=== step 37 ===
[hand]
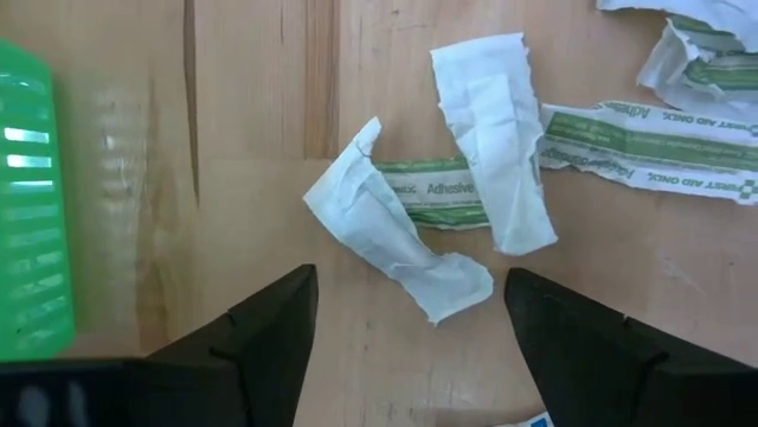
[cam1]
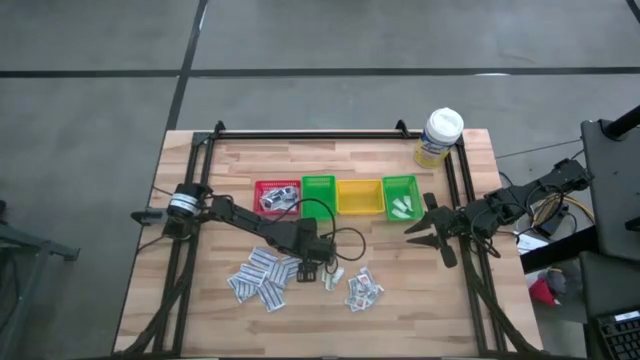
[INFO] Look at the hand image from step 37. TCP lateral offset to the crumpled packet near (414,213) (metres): left 0.001
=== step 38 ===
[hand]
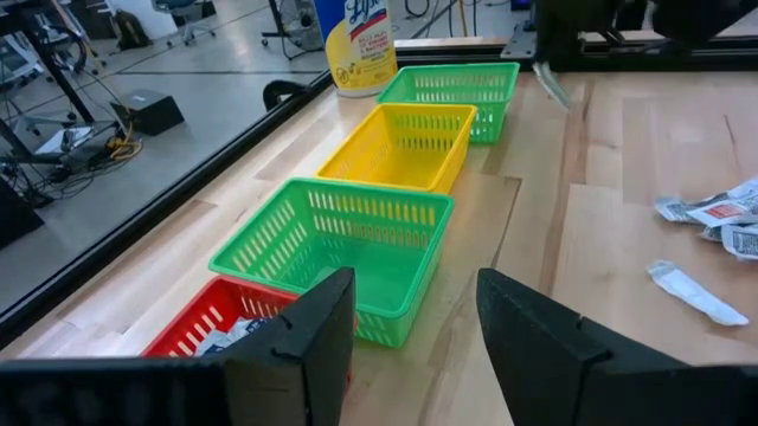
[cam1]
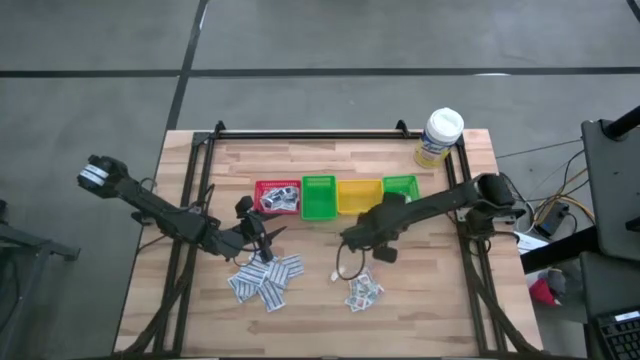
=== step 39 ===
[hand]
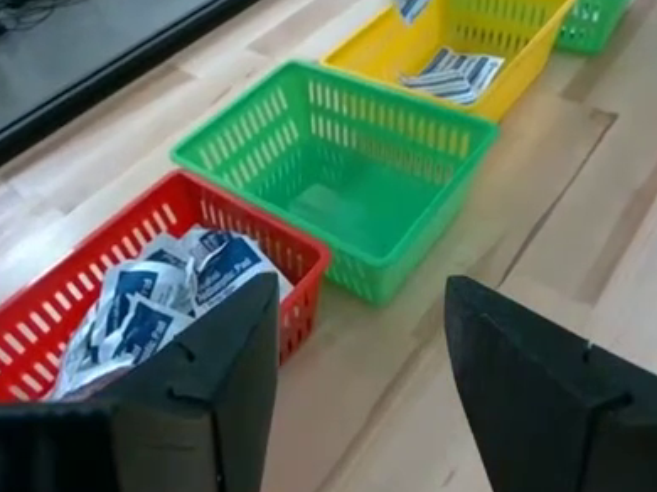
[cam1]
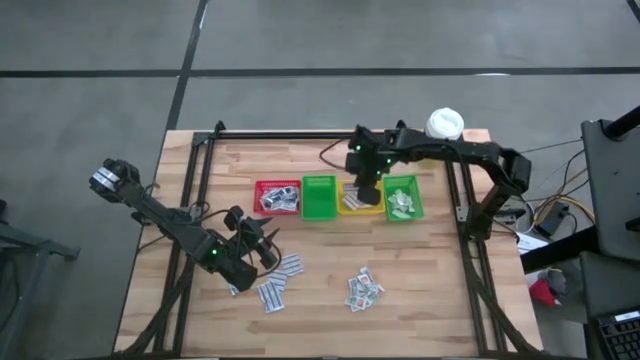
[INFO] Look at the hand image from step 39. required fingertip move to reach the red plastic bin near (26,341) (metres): left 0.150, then down 0.096, then forward 0.125
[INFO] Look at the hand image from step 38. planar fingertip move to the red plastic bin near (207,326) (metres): left 0.125, then down 0.099
